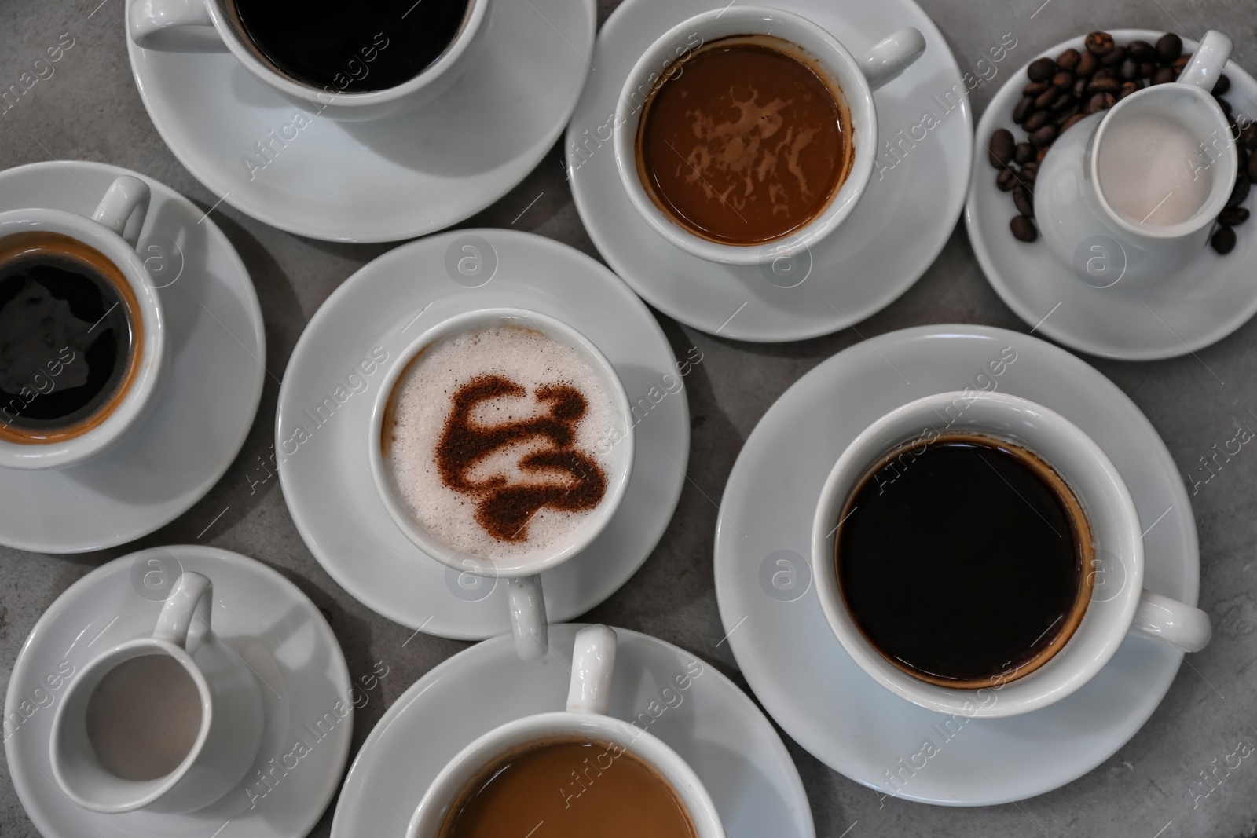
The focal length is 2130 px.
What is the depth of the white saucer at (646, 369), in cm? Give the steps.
Edges: (274, 434), (689, 434)
Physical size ≈ 14.5 cm
Size in pixels = 689 - 274 = 415 px
Distance from the camera = focal length * physical size / size in pixels = 2130 * 14.5 / 415 = 74.4 cm
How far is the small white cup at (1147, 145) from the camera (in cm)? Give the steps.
Edges: (1034, 191), (1230, 53)
Physical size ≈ 8.2 cm
Size in pixels = sqrt((1230 - 1034)^2 + (191 - 53)^2) = 240 px
Distance from the camera = focal length * physical size / size in pixels = 2130 * 8.2 / 240 = 72.8 cm
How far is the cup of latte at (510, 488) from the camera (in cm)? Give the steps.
Edges: (523, 309), (523, 659)
Physical size ≈ 11.8 cm
Size in pixels = 659 - 309 = 350 px
Distance from the camera = focal length * physical size / size in pixels = 2130 * 11.8 / 350 = 71.8 cm
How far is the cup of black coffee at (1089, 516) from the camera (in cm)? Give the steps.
Edges: (824, 613), (1207, 615)
Physical size ≈ 13.0 cm
Size in pixels = sqrt((1207 - 824)^2 + (615 - 613)^2) = 383 px
Distance from the camera = focal length * physical size / size in pixels = 2130 * 13.0 / 383 = 72.3 cm
